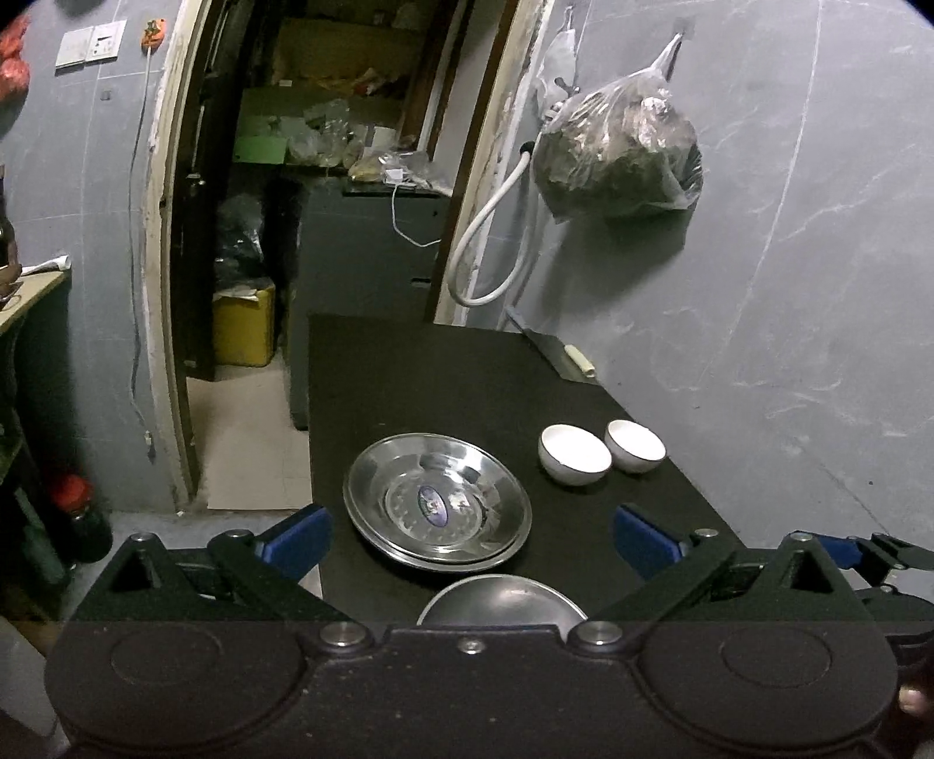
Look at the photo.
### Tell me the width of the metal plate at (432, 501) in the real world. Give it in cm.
16.3

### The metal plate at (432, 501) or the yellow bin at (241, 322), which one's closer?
metal plate

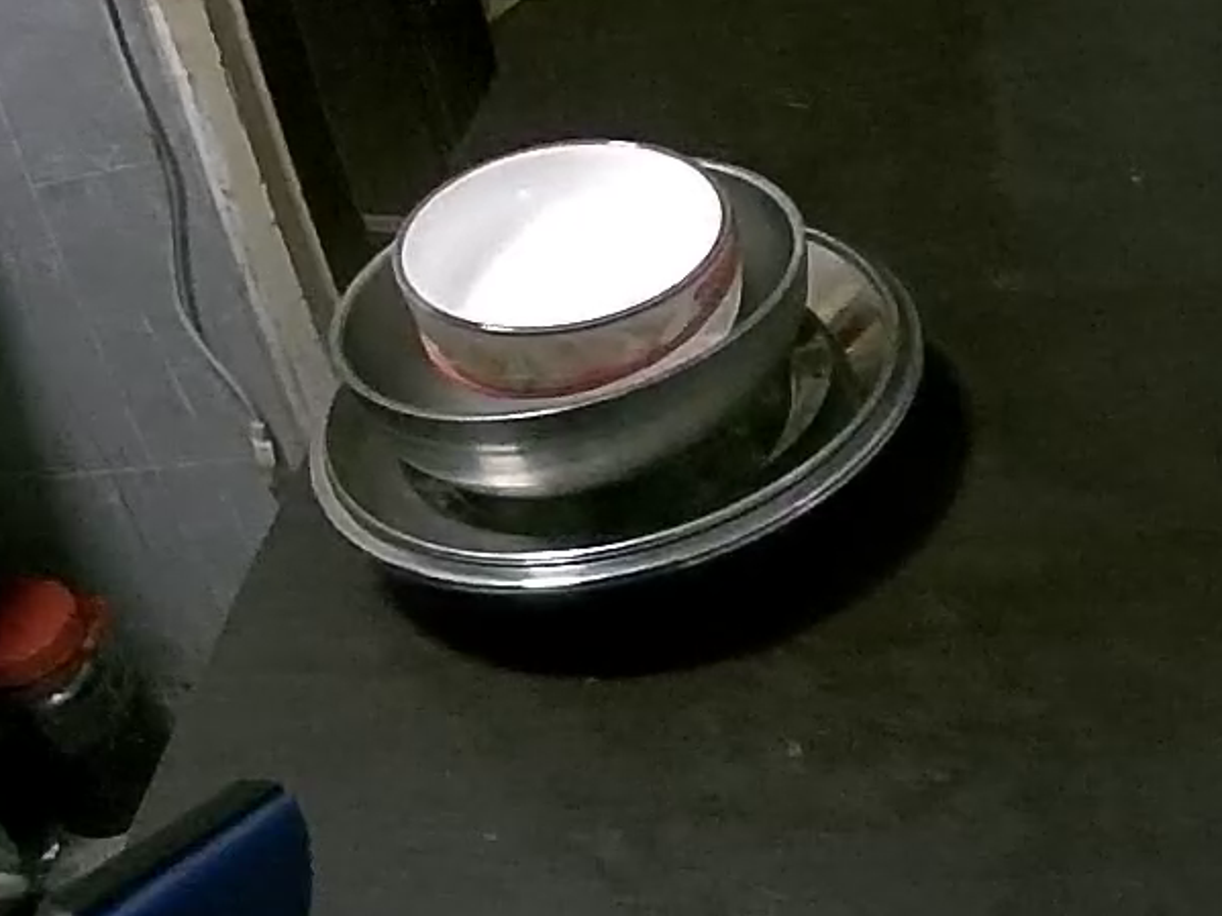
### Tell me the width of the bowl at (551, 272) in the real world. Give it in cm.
8.4

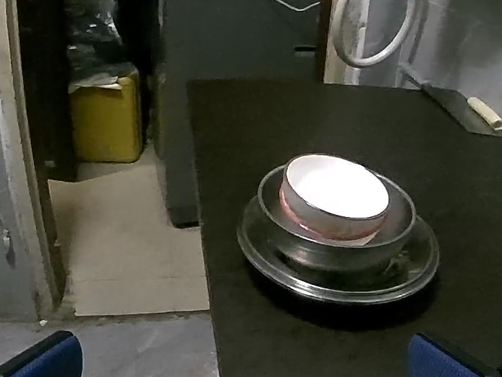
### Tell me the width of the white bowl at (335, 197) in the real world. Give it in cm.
8.2

